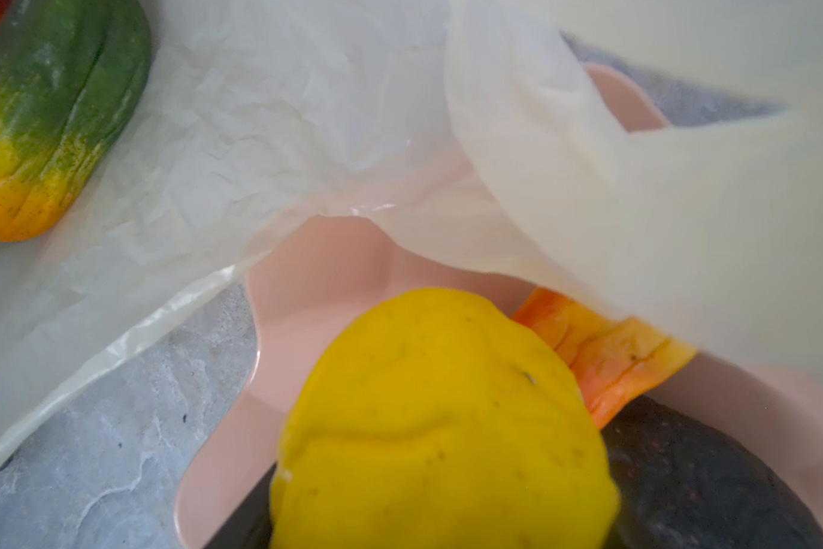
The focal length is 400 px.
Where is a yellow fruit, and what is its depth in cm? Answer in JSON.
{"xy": [441, 453], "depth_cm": 6.1}
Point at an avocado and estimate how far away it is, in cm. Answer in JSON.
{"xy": [714, 502], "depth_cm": 11.9}
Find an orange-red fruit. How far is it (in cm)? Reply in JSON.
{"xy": [603, 352], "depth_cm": 12.5}
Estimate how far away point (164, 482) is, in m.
0.218
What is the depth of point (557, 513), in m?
0.062
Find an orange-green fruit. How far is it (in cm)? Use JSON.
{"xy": [35, 97], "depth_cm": 15.9}
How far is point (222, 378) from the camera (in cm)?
20.7
